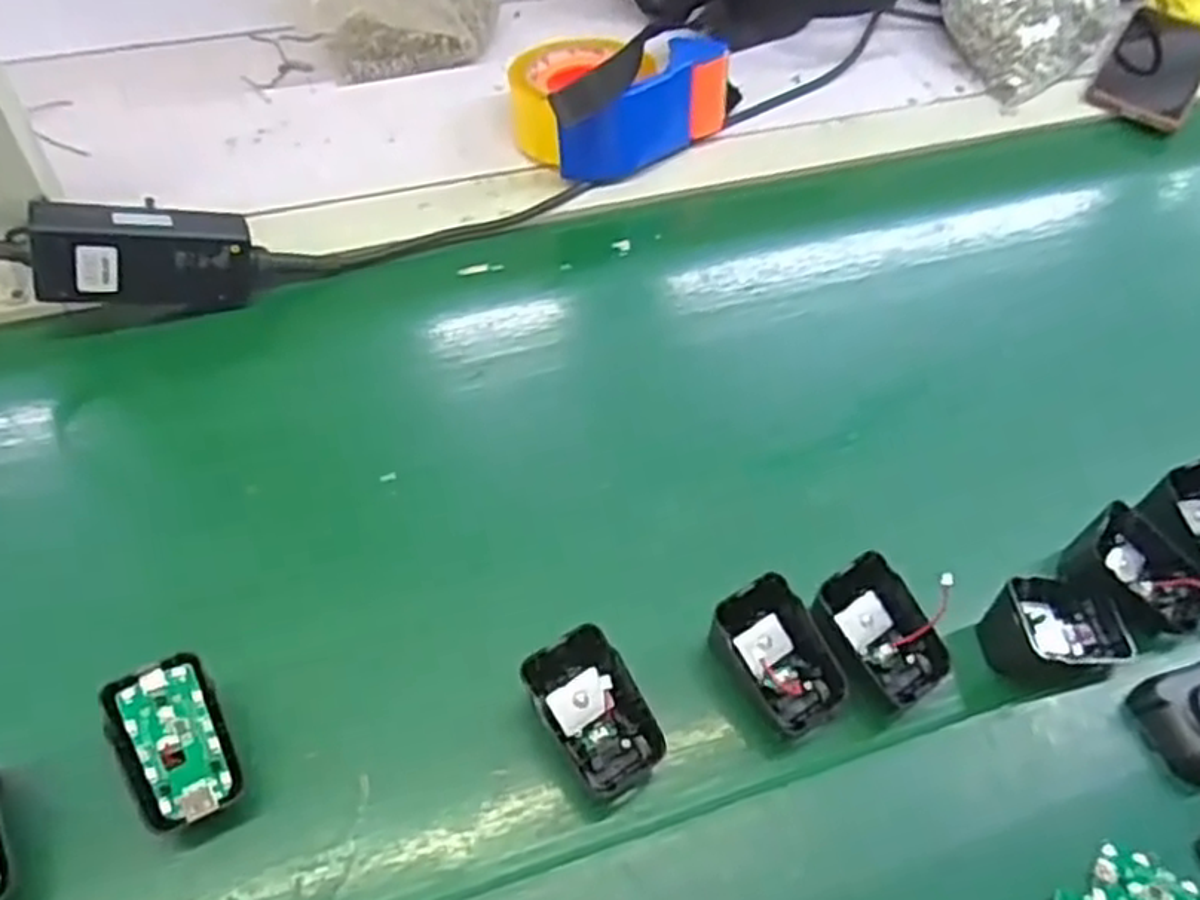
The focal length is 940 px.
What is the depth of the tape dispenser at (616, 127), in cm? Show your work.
Endpoints: (512, 116), (732, 97)
True size ≈ 16.1 cm
Size in the image = sqrt((732 - 512)^2 + (116 - 97)^2) = 221 px
Distance = focal length * true size / size in the image = 940 * 16.1 / 221 = 68.5 cm
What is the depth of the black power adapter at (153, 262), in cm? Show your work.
Endpoints: (29, 249), (252, 262)
True size ≈ 13.1 cm
Size in the image = sqrt((252 - 29)^2 + (262 - 249)^2) = 223 px
Distance = focal length * true size / size in the image = 940 * 13.1 / 223 = 55.2 cm
